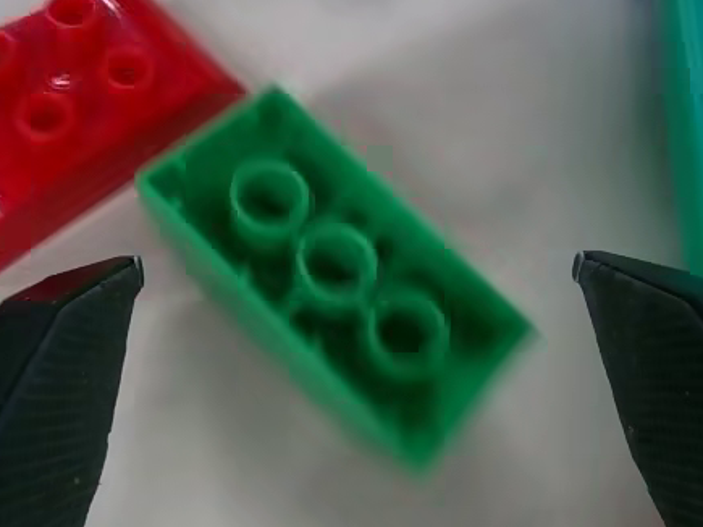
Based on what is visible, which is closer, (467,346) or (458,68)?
(467,346)

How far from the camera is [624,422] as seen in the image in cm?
9.2

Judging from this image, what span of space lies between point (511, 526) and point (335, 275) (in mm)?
53

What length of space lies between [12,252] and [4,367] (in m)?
0.059

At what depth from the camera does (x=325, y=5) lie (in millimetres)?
156

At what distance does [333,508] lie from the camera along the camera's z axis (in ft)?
0.363

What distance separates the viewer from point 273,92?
0.113 metres

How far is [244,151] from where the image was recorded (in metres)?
0.111

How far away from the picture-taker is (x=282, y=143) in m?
0.113

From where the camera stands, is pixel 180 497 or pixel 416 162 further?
pixel 416 162

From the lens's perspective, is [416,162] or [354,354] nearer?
[354,354]

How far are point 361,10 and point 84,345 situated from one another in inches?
4.50

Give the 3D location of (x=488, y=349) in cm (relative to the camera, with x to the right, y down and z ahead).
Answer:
(2.2, 1.4, 10.3)

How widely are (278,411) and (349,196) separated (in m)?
0.040

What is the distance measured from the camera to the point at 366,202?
108mm

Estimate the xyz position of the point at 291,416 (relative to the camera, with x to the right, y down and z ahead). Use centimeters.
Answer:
(-1.1, 2.7, 11.5)

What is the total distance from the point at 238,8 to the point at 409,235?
0.082m

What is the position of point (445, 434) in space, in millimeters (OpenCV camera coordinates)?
(14, 25, 97)

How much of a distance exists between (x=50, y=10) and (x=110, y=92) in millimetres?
20

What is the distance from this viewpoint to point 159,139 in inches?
4.74

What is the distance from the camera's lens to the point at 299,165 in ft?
0.369
